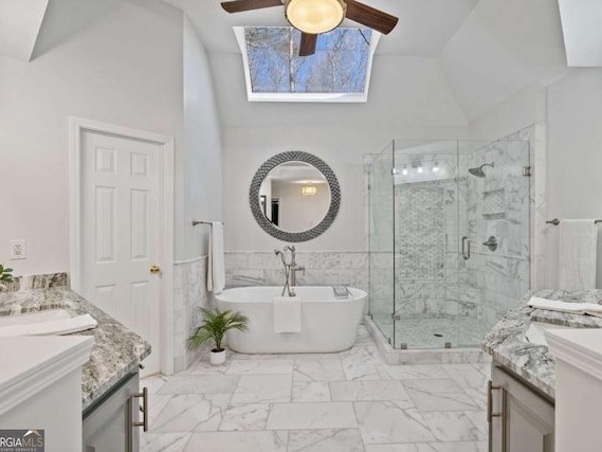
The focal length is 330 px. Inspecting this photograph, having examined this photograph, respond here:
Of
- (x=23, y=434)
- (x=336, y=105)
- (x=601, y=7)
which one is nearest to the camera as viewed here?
(x=23, y=434)

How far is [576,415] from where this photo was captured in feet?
2.06

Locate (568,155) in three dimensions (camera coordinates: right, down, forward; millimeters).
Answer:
(2155, -570, 2538)

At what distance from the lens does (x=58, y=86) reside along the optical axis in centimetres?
230

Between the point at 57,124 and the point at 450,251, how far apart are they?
138 inches

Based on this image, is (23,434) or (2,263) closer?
(23,434)

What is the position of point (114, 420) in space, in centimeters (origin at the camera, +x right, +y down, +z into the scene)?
(-58, 61, 105)

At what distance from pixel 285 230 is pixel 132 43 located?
7.84 ft

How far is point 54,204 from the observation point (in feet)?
7.56

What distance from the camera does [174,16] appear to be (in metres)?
2.81

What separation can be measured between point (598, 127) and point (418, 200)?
1522 mm

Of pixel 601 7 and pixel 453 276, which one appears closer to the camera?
pixel 601 7

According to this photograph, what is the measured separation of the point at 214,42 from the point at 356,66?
1.54 metres

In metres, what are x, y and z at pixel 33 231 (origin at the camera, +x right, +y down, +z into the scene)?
(-1.75, 0.03, 2.23)

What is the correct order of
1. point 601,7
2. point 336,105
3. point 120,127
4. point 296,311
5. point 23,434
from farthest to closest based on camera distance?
point 336,105 → point 296,311 → point 120,127 → point 601,7 → point 23,434

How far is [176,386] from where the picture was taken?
2597 millimetres

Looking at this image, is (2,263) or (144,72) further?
(144,72)

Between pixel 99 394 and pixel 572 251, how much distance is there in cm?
291

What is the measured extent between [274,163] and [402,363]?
2.67 meters

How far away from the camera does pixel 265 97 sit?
388 cm

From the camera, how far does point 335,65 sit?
12.1 ft

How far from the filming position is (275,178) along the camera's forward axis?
414cm

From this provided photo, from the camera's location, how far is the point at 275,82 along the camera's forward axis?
3.83 m
